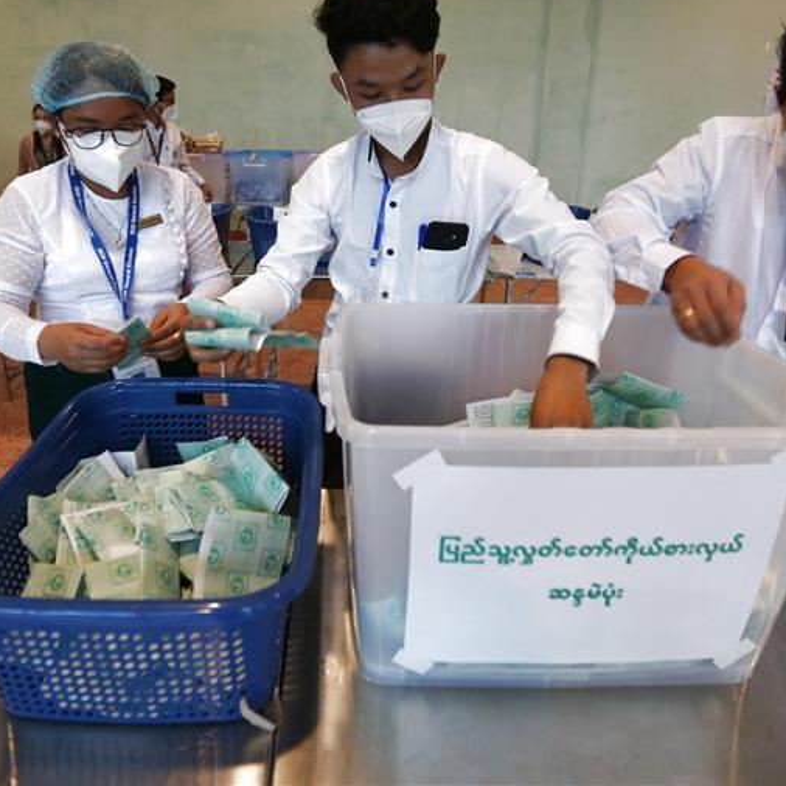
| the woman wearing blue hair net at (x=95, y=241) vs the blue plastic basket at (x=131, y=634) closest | The blue plastic basket. |
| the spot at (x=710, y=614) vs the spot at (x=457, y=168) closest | The spot at (x=710, y=614). |
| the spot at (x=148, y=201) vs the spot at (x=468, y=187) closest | The spot at (x=468, y=187). |
